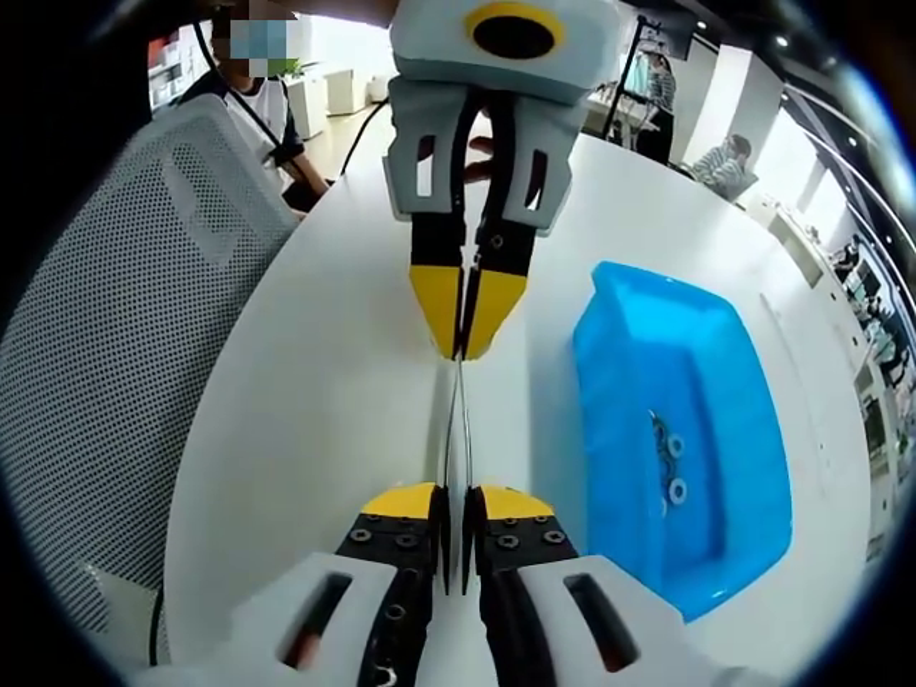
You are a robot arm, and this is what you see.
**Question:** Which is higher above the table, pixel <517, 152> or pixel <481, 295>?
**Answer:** Pixel <517, 152> is higher.

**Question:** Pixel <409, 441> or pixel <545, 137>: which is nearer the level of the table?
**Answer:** It's pixel <409, 441>.

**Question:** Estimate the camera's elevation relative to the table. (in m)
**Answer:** It's 0.137 m up.

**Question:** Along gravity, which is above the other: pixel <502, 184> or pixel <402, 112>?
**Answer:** Pixel <402, 112> is higher.

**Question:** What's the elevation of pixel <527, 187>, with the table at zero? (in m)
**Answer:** It's 0.085 m up.

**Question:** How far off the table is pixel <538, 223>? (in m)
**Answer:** It's 0.072 m up.

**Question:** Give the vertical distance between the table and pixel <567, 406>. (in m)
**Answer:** It's 0.000 m up.

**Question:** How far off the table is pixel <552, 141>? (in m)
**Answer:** Its height is 0.105 m.

